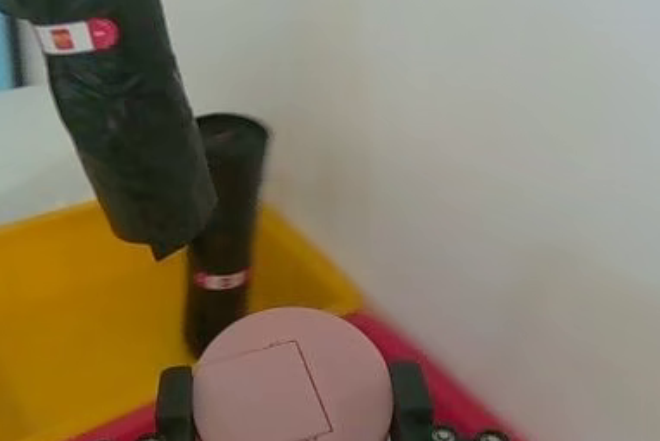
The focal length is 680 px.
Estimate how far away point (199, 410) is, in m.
0.163
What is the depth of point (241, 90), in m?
0.465
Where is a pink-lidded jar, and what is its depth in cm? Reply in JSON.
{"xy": [291, 386], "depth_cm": 16.4}
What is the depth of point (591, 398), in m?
0.306
